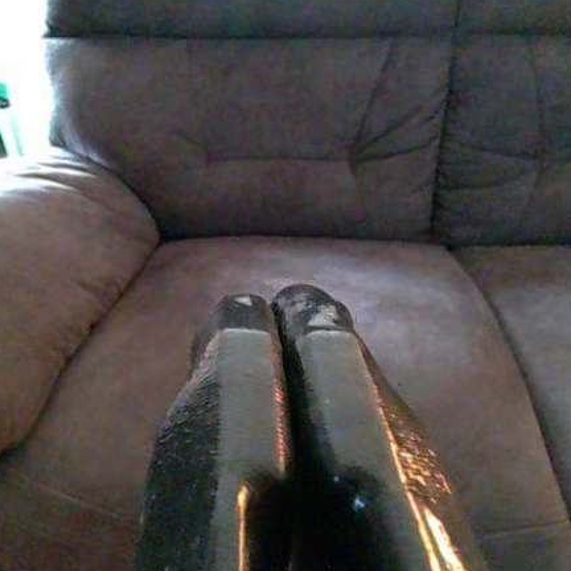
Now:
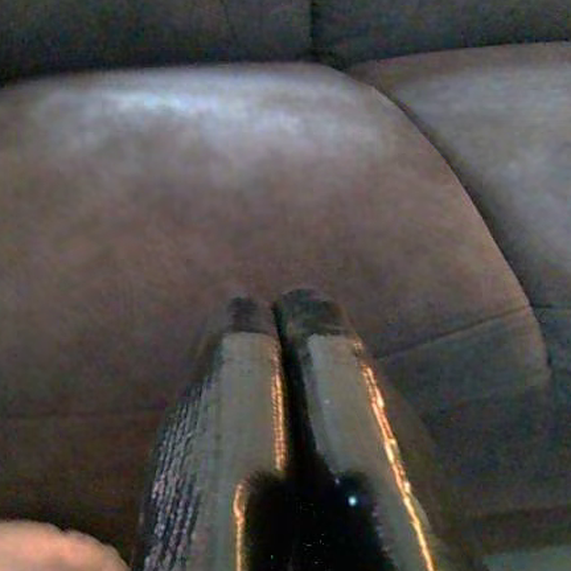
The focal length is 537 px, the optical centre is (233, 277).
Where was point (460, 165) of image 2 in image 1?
[532, 384]
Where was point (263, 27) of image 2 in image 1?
[390, 213]
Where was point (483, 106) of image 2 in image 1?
[563, 327]
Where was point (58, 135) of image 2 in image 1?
hidden
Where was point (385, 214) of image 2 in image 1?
[459, 427]
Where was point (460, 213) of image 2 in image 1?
[521, 432]
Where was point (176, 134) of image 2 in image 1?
hidden
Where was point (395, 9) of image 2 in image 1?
[506, 209]
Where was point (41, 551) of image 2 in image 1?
out of view
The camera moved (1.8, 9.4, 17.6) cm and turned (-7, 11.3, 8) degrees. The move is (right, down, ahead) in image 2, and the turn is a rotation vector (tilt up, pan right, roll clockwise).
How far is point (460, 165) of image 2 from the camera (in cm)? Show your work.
Same point in image 1: (532, 384)
Lens distortion: small
Corrected for the turn = (532, 384) rotated by (7, -11.3, -8) degrees = (409, 280)
Shift in y = 280 - 165 = 115 px
Pixels from centre = 280 - 277 = 3 px
Depth = (focal length * move down - pixels from centre * move ahead) / shift = (537 * 9.4 - 3 * 17.6) / 115 = (5047.8 - 52.8) / 115 = 4995 / 115 = 43.4 cm
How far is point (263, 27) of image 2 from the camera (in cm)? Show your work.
Same point in image 1: (390, 213)
Lens distortion: small
Corrected for the turn = (390, 213) rotated by (7, -11.3, -8) degrees = (268, 135)
Shift in y = 135 - 27 = 108 px
Pixels from centre = 135 - 277 = -142 px
Depth = (focal length * move down - pixels from centre * move ahead) / shift = (537 * 9.4 - (-142) * 17.6) / 108 = (5047.8 - (-2499.2)) / 108 = 7547 / 108 = 69.9 cm
